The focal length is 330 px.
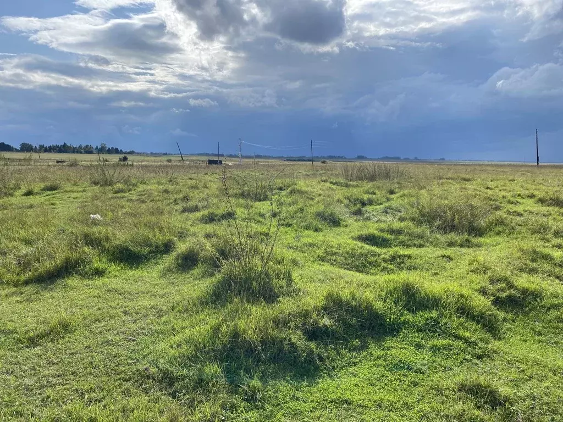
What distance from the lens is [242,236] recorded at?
249 inches

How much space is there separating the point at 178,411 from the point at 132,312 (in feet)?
6.57

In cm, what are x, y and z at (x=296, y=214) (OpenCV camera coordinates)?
(41, 9, 943)

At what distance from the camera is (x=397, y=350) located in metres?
3.52

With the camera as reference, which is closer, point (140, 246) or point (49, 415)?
point (49, 415)

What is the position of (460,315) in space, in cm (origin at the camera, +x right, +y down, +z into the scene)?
(216, 127, 405)

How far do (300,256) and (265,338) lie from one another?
2.78m

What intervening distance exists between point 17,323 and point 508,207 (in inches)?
459

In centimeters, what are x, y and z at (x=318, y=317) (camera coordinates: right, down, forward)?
(43, 122, 384)

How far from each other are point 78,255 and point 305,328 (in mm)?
4289

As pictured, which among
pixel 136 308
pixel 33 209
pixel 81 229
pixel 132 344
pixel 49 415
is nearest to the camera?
pixel 49 415

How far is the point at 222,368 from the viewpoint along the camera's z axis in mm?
3141

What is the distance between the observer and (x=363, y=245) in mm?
6770

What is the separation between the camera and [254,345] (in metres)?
3.41

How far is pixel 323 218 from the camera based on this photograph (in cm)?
905

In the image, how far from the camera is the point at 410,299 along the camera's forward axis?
171 inches

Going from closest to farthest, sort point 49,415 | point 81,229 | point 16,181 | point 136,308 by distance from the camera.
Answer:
point 49,415 < point 136,308 < point 81,229 < point 16,181

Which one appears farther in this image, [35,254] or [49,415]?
[35,254]

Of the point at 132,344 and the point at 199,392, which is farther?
the point at 132,344

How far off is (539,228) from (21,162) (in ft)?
116

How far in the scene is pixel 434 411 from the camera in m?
2.71

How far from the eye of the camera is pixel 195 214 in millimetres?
9242

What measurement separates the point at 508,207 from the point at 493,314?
287 inches
